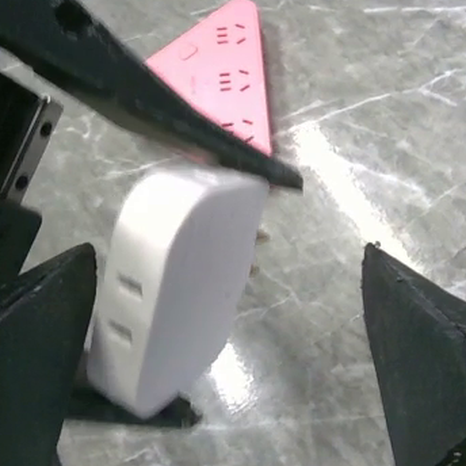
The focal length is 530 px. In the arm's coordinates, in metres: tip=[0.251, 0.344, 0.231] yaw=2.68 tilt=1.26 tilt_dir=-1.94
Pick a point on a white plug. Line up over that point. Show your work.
White plug: pixel (182, 251)
Where the gripper would land: (225, 259)
Error right in the image ≈ -0.002 m
Error up in the image ≈ -0.004 m
Image right, in the arm's axes = (cos(yaw), sin(yaw)) = (cos(2.68), sin(2.68)) = (-0.895, 0.445)
Image up, in the arm's axes = (-sin(yaw), cos(yaw)) = (-0.445, -0.895)
Move = error right · image right + error up · image up = -0.002 · (-0.895, 0.445) + (-0.004) · (-0.445, -0.895) = (0.004, 0.003) m
Target = tip + move = (0.251, 0.344) + (0.004, 0.003) = (0.255, 0.347) m
Distance to move = √(0.004² + 0.003²) = 0.005 m
Lined up already (within 0.02 m)? 0.005 < 0.02, so yes
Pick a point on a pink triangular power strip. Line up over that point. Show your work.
Pink triangular power strip: pixel (214, 64)
Where the gripper would land: (225, 259)
Error right in the image ≈ -0.071 m
Error up in the image ≈ 0.197 m
Image right, in the arm's axes = (cos(yaw), sin(yaw)) = (cos(2.68), sin(2.68)) = (-0.895, 0.445)
Image up, in the arm's axes = (-sin(yaw), cos(yaw)) = (-0.445, -0.895)
Move = error right · image right + error up · image up = -0.071 · (-0.895, 0.445) + 0.197 · (-0.445, -0.895) = (-0.024, -0.208) m
Target = tip + move = (0.251, 0.344) + (-0.024, -0.208) = (0.227, 0.136) m
Distance to move = √((-0.024)² + (-0.208)²) = 0.209 m
Lined up already (within 0.02 m)? 0.209 ≥ 0.02, so no
